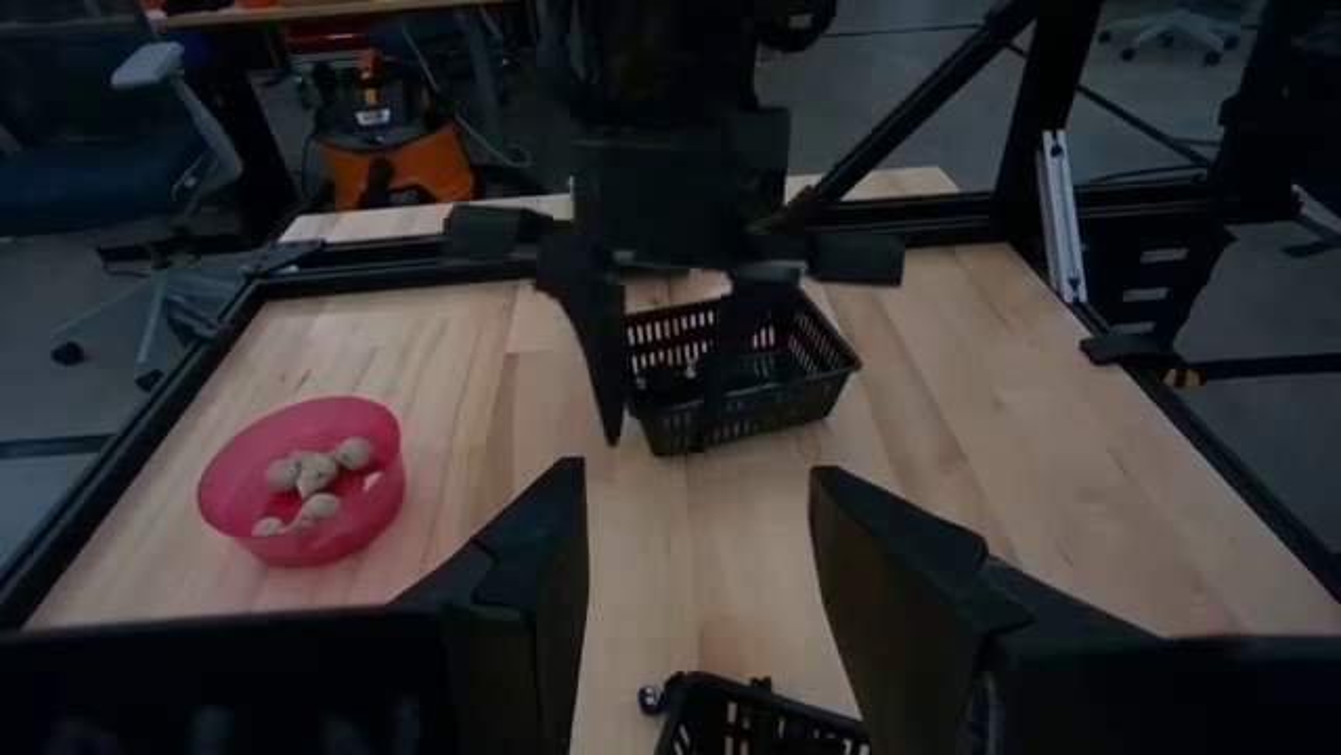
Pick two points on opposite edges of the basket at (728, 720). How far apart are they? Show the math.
Actual span ≈ 7.3 cm
Edge pixels: (667, 713), (837, 713)
Span in the image = 837 - 667 = 170 px
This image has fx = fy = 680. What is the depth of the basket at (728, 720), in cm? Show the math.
Depth = focal length * actual span / span in the image = 680 * 7.3 / 170 = 29.2 cm
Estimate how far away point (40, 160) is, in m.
1.84
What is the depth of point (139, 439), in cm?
48.8
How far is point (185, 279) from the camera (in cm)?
213.4
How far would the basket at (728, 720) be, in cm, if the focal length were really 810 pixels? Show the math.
Depth = focal length * actual span / span in the image = 810 * 7.3 / 170 = 34.8 cm
